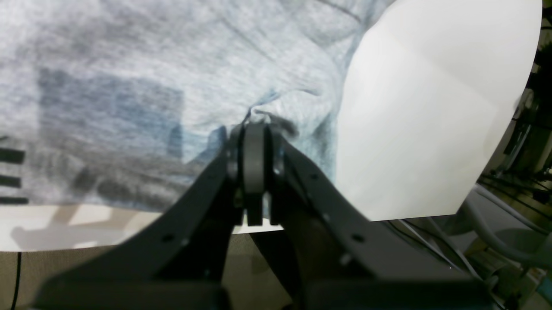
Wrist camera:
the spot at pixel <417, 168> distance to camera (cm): 24.6
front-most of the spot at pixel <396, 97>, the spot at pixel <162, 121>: spot at pixel <162, 121>
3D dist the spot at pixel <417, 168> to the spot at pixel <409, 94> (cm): 9.1
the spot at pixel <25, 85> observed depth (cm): 9.1
